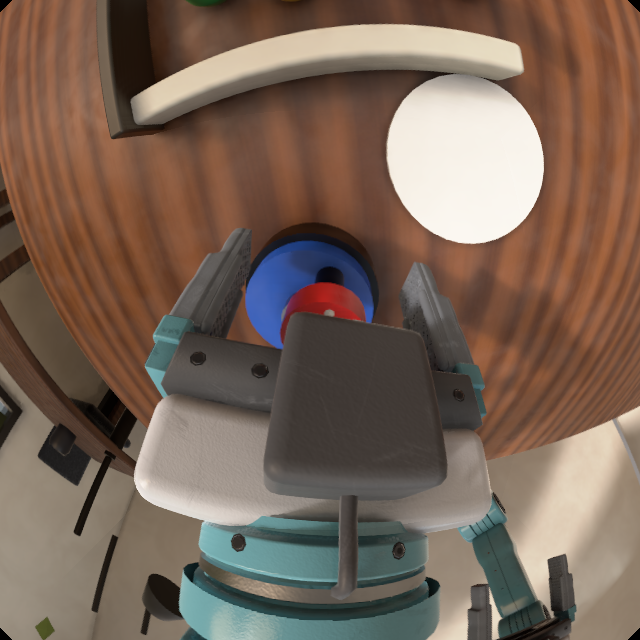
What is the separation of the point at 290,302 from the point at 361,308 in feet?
0.12

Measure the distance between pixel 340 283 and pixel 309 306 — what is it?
1.94 inches

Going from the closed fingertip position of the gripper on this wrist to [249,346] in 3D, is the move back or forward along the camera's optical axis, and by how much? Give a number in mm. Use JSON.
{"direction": "back", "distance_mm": 81}

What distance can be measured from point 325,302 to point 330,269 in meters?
0.06

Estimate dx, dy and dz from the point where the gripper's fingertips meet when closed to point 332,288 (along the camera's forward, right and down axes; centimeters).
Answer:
(-2.4, 0.0, 1.8)

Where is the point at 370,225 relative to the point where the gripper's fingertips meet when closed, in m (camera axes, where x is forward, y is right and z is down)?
(0.048, 0.034, -0.042)

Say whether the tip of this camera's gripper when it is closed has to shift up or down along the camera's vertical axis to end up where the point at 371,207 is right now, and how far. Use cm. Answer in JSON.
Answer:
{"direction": "up", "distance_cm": 5.4}

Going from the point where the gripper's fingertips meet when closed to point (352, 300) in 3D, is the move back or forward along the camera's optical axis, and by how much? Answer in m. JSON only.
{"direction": "back", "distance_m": 0.025}

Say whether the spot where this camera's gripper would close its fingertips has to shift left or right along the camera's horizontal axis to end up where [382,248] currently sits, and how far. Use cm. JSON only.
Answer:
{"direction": "right", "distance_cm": 4.6}

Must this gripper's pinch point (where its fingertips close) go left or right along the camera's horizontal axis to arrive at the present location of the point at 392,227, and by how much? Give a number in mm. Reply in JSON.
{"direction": "right", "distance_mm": 52}

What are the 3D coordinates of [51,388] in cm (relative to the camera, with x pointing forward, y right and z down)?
(59.1, -96.5, 24.6)

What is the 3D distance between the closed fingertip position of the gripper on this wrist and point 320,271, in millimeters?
22

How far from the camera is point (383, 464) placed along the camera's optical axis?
0.120 ft

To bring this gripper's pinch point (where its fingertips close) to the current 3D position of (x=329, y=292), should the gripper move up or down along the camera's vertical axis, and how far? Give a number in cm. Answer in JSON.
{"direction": "down", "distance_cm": 2.0}

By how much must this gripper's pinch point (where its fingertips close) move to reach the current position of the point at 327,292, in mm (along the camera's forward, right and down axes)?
(-27, -3, 20)

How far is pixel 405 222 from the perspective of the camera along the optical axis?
0.20 metres

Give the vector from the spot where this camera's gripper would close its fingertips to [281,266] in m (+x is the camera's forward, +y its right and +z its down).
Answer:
(0.026, -0.033, -0.003)

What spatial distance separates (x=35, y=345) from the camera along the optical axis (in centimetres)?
94.5

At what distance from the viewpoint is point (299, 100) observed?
147 mm

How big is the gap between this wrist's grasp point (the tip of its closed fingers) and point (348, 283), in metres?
0.03
